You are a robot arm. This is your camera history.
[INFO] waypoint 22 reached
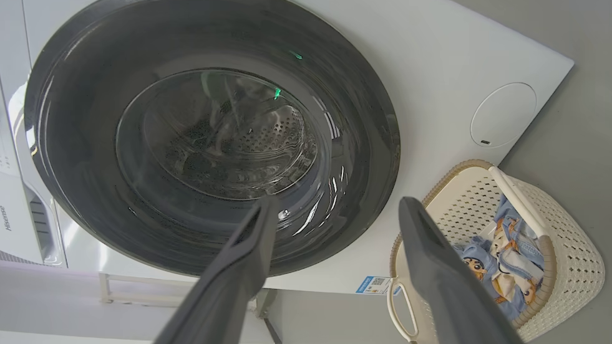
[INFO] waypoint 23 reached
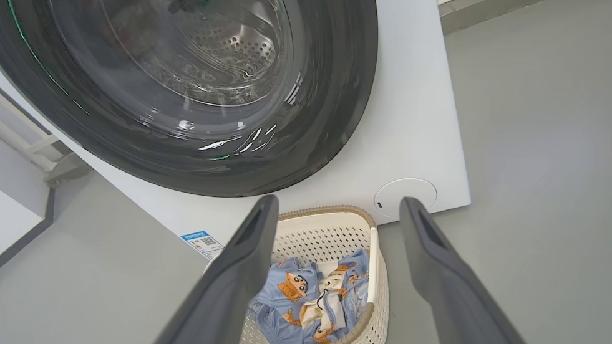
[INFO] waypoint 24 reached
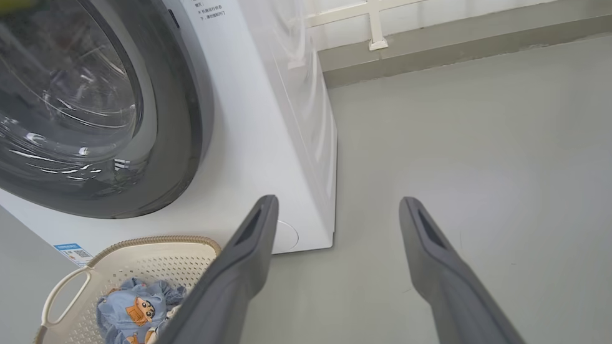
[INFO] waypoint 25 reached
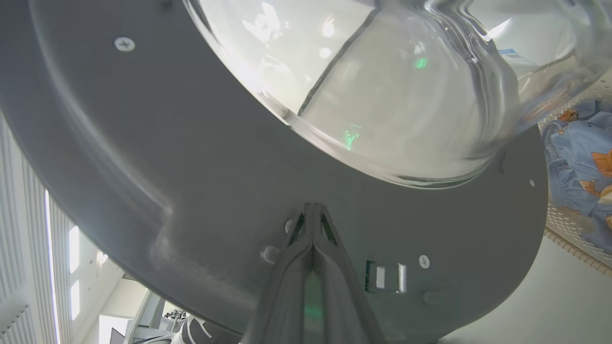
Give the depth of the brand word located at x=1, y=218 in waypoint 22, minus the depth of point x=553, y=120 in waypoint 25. 123 mm
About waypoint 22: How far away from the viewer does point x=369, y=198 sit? around 458 mm
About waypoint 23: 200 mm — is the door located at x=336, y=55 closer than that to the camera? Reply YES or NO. NO
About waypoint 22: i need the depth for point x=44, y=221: around 497 mm
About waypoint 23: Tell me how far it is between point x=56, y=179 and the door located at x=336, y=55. around 1838 mm
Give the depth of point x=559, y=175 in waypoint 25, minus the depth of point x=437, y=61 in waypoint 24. -662 mm
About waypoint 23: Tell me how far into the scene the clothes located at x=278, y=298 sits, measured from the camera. around 493 mm
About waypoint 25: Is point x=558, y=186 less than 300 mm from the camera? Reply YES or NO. NO
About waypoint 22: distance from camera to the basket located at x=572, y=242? around 320 mm
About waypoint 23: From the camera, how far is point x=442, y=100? around 382 mm
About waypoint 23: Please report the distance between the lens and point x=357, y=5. around 276 mm
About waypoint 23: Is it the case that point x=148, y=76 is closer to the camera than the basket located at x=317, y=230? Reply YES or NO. YES
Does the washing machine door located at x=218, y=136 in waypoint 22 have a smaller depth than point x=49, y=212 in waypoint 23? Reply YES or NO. YES
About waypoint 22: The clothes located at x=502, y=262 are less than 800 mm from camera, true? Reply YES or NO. YES
